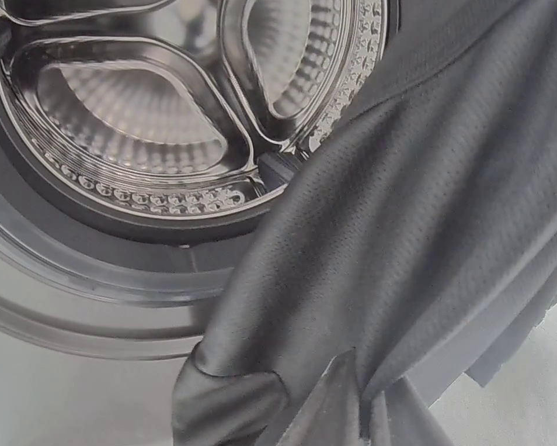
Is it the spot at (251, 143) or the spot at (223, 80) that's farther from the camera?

the spot at (251, 143)

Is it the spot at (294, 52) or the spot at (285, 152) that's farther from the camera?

the spot at (285, 152)

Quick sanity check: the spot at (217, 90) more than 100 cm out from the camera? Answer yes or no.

no

